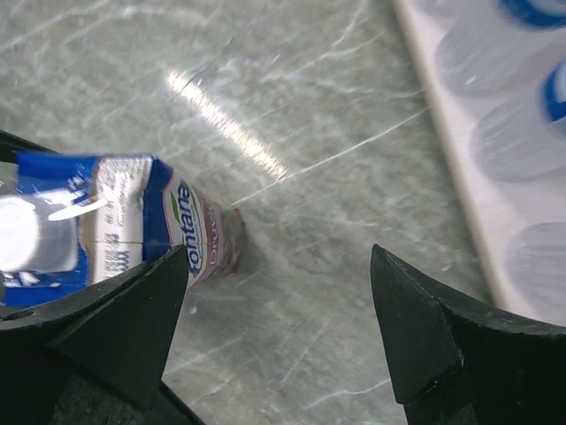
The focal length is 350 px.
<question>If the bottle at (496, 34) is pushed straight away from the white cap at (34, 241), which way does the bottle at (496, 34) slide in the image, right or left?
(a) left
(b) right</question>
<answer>(b) right</answer>
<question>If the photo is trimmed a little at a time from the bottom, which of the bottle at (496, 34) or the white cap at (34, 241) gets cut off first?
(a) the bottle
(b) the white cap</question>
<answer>(b) the white cap</answer>
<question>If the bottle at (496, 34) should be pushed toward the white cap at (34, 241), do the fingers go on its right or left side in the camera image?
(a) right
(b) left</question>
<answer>(a) right</answer>
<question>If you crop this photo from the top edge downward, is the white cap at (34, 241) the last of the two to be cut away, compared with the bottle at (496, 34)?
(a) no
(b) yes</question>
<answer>(b) yes</answer>
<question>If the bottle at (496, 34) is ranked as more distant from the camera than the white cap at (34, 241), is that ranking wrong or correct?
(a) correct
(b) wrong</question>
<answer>(a) correct</answer>
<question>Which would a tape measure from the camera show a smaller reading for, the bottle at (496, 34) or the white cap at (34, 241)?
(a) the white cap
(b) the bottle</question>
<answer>(a) the white cap</answer>
